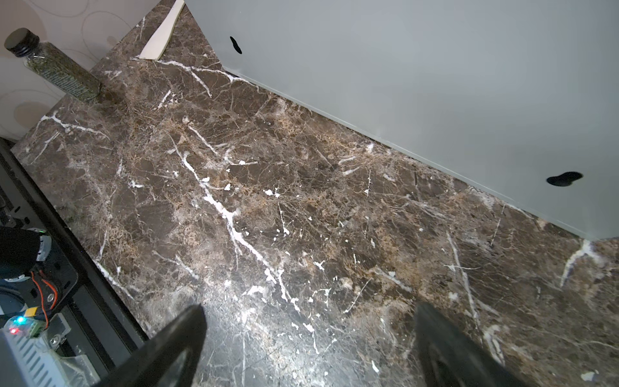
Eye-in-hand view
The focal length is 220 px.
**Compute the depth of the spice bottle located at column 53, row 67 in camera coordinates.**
Maybe 36.2 centimeters.

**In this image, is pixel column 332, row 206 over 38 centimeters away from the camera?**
no

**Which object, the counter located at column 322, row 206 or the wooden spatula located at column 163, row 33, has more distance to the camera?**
The wooden spatula sits farther back.

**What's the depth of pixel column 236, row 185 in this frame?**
Roughly 30.8 centimeters from the viewpoint.

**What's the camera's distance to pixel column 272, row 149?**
Maybe 31.7 centimeters.

